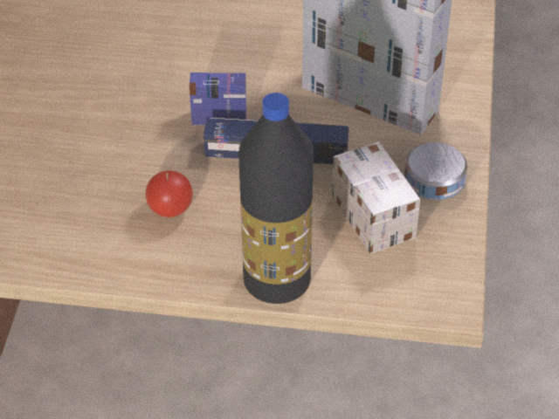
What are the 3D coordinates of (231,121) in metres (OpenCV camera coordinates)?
(-0.068, -0.123, 1.835)

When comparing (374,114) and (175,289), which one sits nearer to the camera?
(175,289)

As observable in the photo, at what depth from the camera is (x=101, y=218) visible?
1.771m

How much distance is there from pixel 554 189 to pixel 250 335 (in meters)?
0.776

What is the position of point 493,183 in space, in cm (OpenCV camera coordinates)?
(47.4, -5.7, 289.8)

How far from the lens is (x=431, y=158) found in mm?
1797

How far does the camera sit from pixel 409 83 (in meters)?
1.821

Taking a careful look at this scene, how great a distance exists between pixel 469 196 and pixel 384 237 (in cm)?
15.7

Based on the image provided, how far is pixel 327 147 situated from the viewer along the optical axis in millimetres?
1814

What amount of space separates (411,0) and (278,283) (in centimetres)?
41.5

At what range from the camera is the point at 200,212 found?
1778 millimetres

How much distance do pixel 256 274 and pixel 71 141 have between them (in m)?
0.398

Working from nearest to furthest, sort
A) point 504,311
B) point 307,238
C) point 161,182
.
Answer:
point 307,238, point 161,182, point 504,311

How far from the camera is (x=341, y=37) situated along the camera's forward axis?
1832mm

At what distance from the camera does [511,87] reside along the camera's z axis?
10.208 ft

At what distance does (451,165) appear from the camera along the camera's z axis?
70.37 inches

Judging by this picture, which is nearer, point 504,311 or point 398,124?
point 398,124
